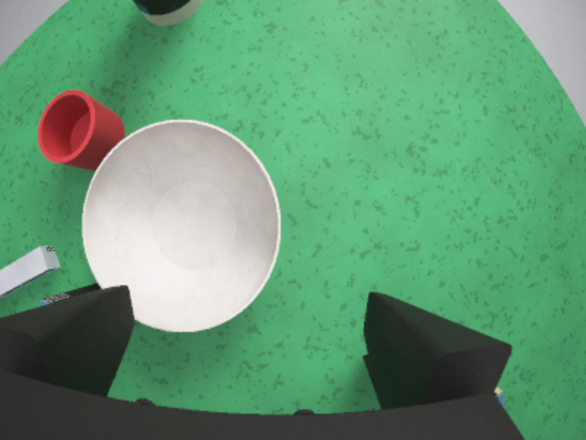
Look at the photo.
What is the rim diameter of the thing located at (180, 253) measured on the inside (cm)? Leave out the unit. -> 11
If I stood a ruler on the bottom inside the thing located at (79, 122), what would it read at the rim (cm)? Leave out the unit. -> 3
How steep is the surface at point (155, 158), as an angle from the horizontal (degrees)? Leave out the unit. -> 51
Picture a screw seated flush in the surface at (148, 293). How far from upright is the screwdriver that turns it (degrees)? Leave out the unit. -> 53
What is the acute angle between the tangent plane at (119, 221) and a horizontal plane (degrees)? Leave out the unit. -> 50
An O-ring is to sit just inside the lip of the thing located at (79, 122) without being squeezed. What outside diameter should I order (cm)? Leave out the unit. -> 4
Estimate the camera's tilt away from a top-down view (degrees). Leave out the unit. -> 1
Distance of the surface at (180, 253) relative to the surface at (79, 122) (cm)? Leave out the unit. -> 12
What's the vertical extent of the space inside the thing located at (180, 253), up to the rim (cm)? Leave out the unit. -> 4
